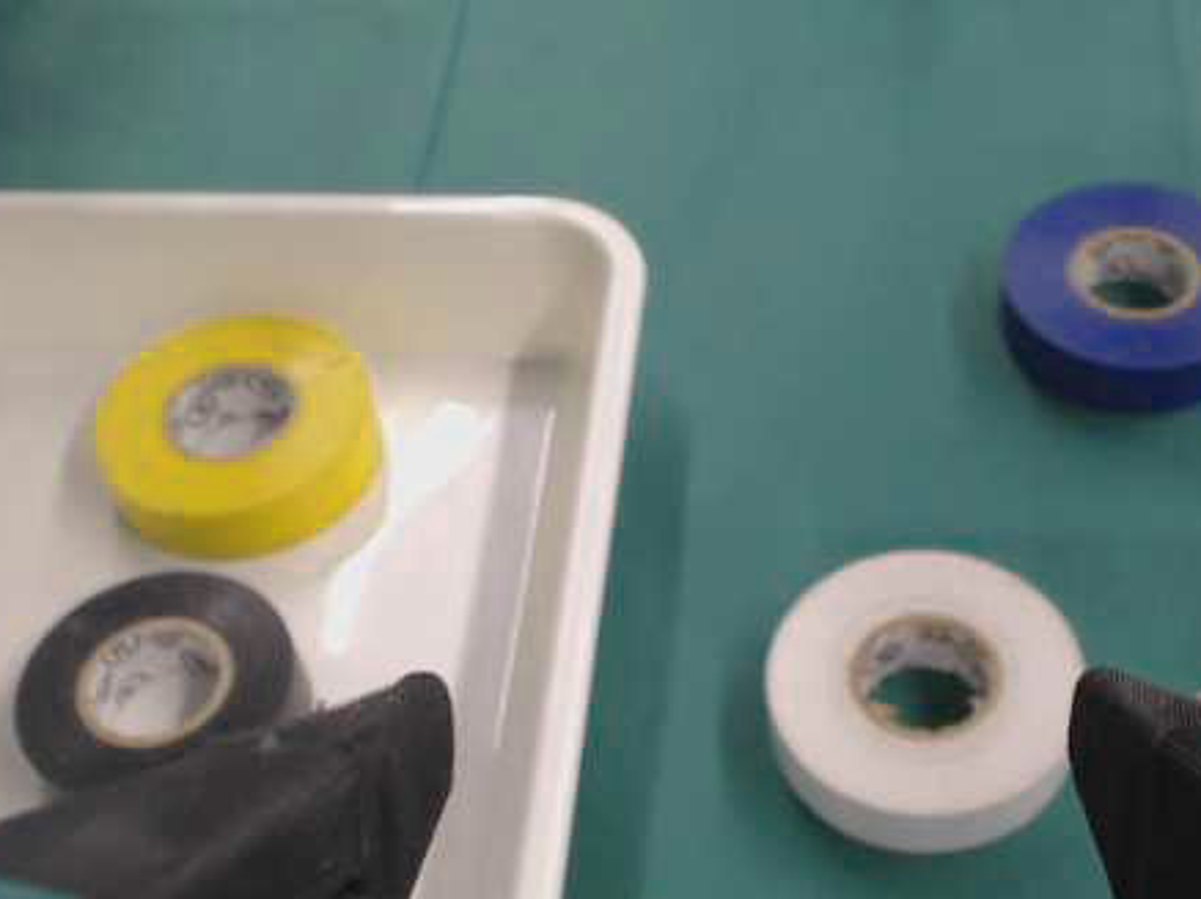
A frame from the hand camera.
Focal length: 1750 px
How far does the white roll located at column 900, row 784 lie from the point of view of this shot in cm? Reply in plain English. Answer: Maybe 40.2 centimeters.
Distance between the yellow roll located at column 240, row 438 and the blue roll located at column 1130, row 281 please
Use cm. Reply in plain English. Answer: Around 25.5 centimeters.
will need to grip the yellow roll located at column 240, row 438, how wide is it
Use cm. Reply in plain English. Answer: roughly 7.1 centimeters
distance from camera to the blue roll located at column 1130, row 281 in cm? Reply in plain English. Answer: 50.7 centimeters, roughly.
